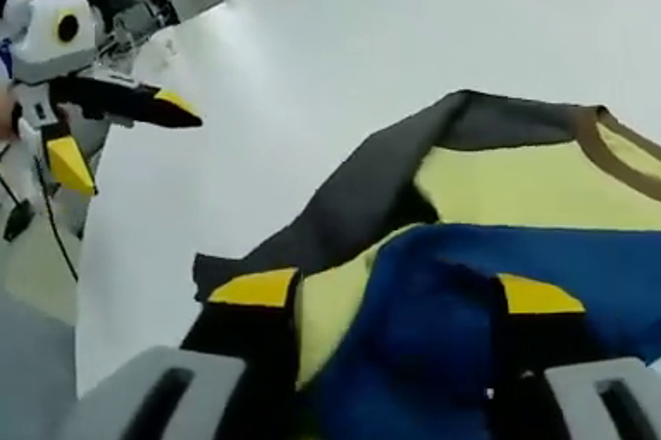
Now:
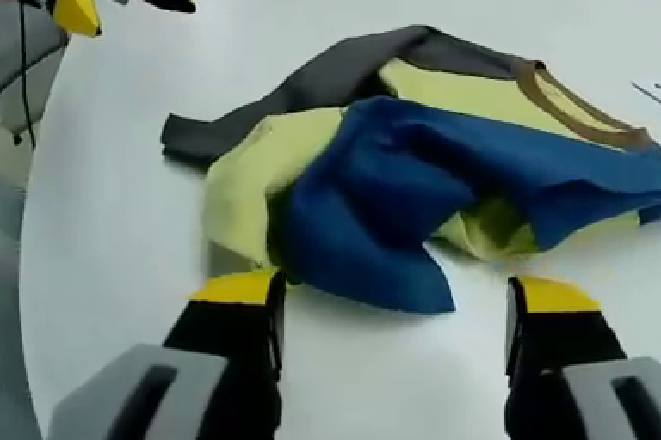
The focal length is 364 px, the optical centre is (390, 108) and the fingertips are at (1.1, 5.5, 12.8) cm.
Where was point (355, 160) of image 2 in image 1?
[393, 325]
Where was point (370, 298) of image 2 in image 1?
out of view
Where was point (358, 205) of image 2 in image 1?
[402, 377]
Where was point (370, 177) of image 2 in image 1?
[414, 342]
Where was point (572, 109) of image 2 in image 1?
[646, 162]
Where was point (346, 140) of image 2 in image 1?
[378, 302]
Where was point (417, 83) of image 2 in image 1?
[460, 177]
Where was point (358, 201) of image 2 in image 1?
[402, 374]
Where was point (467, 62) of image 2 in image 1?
[516, 129]
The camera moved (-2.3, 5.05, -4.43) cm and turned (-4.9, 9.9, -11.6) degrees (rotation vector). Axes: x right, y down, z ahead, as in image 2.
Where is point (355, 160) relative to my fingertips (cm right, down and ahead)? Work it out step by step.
In image 1: (393, 325)
Lens distortion: too large to triangulate
Depth by eye: about 18.5 cm
Right of the camera = (x - centre x) * depth / focal length = (355 - 390) * 18.5 / 364 = -1.8 cm
Down from the camera = (y - centre y) * depth / focal length = (160 - 108) * 18.5 / 364 = 2.6 cm
Offset = (right, down, depth) - fingertips = (-1.8, 2.6, 18.5) - (1.1, 5.5, 12.8) = (-2.9, -2.9, 5.7) cm
Between the fingers? no
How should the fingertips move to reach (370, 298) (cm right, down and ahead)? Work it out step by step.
In image 1: out of view, so can't triangulate
Depth by eye: about 14.3 cm
Right of the camera: about -0.8 cm
Down from the camera: about 8.3 cm
Offset = (right, down, depth) - fingertips = (-0.8, 8.3, 14.3) - (1.1, 5.5, 12.8) = (-1.9, 2.8, 1.5) cm
Between the fingers? no
